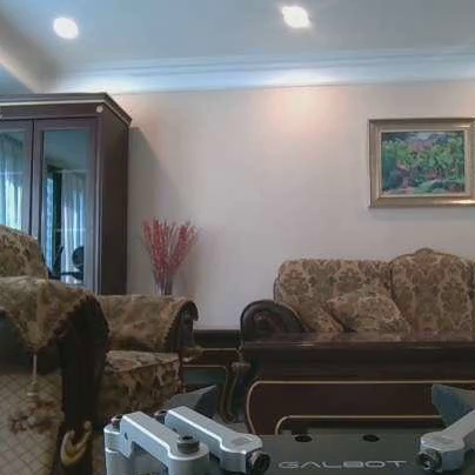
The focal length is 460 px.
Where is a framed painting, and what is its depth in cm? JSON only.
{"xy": [422, 159], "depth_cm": 333.2}
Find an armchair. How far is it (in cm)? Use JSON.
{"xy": [27, 379], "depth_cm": 106.1}
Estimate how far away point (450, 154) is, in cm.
332.0
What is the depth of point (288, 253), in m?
3.35
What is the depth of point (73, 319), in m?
1.11
